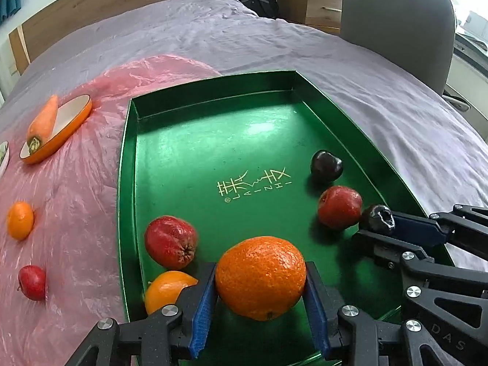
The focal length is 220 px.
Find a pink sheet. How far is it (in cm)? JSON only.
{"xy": [71, 218], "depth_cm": 15.3}
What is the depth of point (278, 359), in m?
0.113
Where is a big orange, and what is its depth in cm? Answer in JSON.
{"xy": [260, 277], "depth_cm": 9.2}
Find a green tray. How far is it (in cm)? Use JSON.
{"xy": [217, 154], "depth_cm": 20.4}
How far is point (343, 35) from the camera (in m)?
0.523
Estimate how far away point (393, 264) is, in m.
0.112
